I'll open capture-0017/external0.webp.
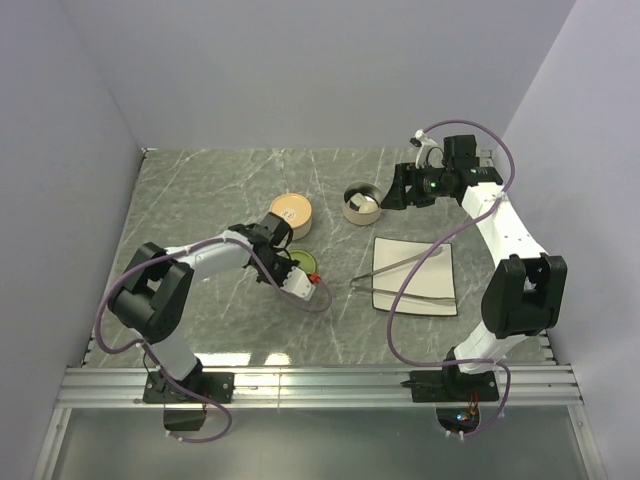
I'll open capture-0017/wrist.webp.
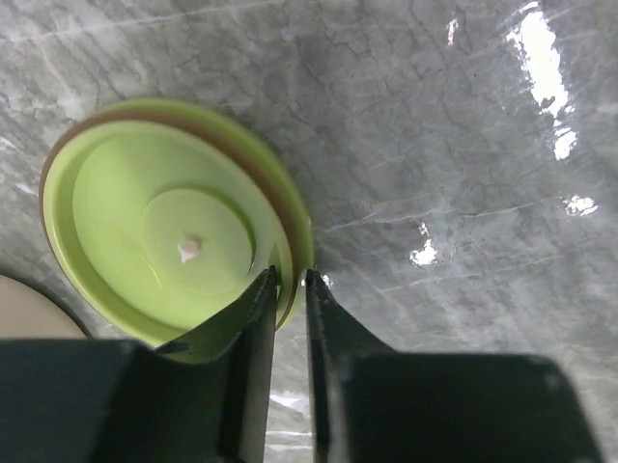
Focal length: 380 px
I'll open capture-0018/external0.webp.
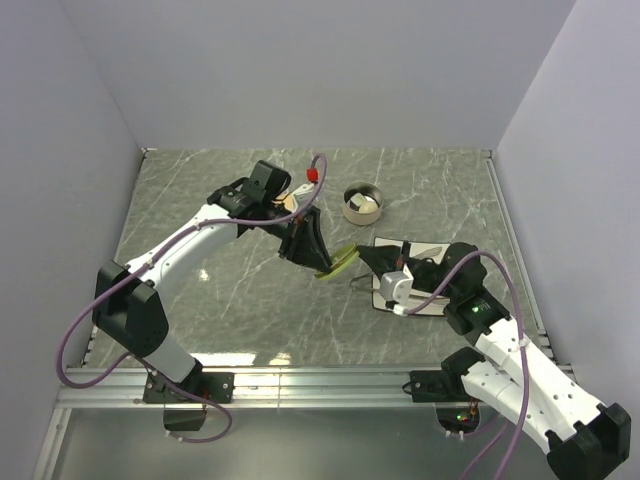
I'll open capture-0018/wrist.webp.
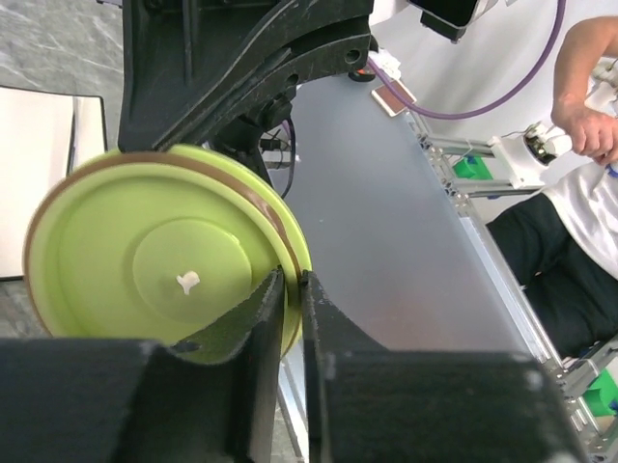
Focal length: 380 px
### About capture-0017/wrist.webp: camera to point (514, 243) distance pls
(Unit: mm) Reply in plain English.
Around 133 mm.

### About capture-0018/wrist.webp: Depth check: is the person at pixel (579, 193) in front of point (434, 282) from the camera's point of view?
no

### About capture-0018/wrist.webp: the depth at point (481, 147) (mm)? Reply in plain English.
Roughly 940 mm from the viewpoint.

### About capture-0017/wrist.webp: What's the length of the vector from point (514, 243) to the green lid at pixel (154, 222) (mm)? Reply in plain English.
About 134 mm apart.

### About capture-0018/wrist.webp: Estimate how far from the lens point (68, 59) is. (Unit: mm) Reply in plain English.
The camera is 460 mm from point (68, 59).

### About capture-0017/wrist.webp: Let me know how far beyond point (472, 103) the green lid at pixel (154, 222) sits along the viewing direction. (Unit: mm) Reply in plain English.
The green lid at pixel (154, 222) is 32 mm farther back.

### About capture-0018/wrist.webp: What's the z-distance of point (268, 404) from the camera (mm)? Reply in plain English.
Its depth is about 117 mm.

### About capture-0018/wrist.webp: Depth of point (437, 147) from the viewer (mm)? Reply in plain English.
Estimated at 829 mm.

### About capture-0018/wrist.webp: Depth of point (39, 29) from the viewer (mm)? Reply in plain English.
Somewhere near 459 mm.

